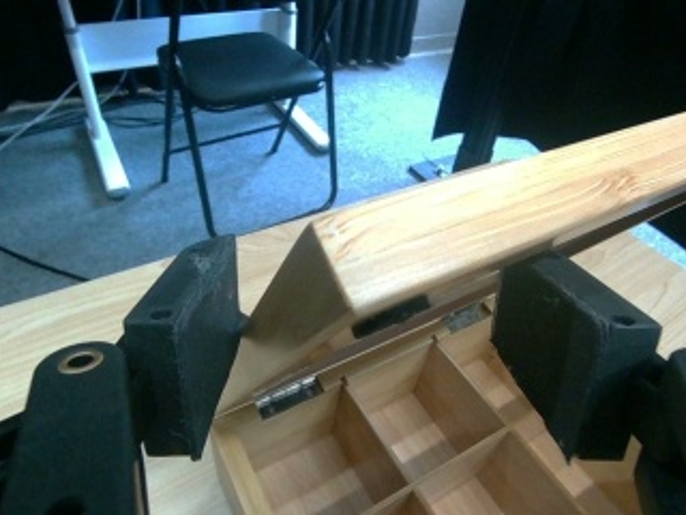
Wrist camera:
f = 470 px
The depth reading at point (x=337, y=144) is 1781 millimeters.
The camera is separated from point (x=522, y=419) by 338 millimeters.
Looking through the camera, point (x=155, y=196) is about 1438 millimeters away.
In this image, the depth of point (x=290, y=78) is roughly 1169 millimeters.
